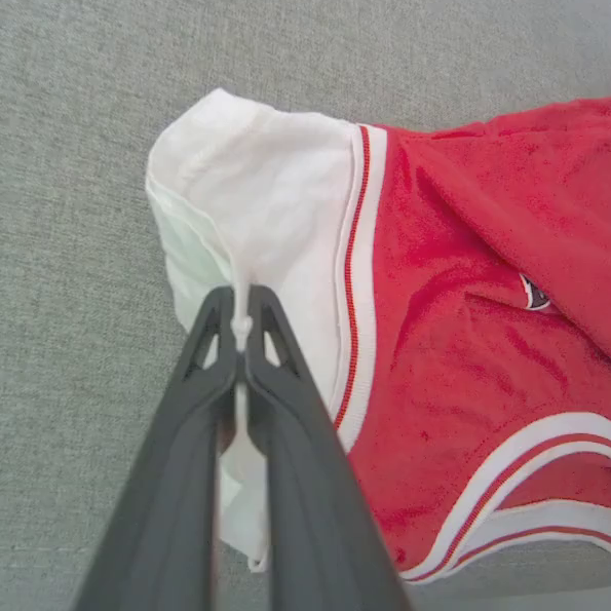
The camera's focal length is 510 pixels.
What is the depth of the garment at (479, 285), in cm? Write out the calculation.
Physical span ≈ 19.2 cm
Opposite edges: (471, 125), (494, 550)
Span in pixels = √((494 - 471)² + (550 - 125)²) = 426 px
Depth = focal length × physical span / span in pixels = 510 × 19.2 / 426 = 23.0 cm
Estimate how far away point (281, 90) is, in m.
0.20
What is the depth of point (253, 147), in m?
0.18
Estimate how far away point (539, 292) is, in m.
0.24
